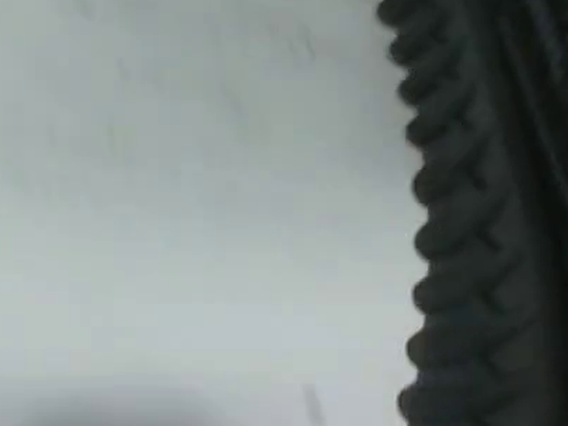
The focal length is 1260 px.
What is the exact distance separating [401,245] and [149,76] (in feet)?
0.24

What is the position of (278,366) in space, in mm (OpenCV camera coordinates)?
(-1, 34, 285)

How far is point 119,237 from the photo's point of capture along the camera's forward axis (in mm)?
271

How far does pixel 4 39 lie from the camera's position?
0.858ft

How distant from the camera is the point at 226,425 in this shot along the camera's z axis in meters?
0.28

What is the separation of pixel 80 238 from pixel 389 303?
0.08 metres

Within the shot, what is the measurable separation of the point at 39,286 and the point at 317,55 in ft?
0.28

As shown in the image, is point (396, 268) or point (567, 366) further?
point (396, 268)

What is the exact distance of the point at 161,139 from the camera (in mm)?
276

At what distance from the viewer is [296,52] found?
0.29 meters

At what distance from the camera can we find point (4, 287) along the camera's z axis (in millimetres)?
259

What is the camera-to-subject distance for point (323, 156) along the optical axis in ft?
0.96

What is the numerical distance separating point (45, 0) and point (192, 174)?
0.05 metres

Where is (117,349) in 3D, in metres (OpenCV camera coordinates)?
(-0.036, 0.029, 0.269)

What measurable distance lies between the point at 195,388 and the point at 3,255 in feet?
0.17

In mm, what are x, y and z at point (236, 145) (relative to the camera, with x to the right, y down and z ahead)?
(-11, -15, 284)

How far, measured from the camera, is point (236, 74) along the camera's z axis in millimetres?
285

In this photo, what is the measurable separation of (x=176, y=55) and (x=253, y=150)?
28 millimetres

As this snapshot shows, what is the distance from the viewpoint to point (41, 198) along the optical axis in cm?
26.3
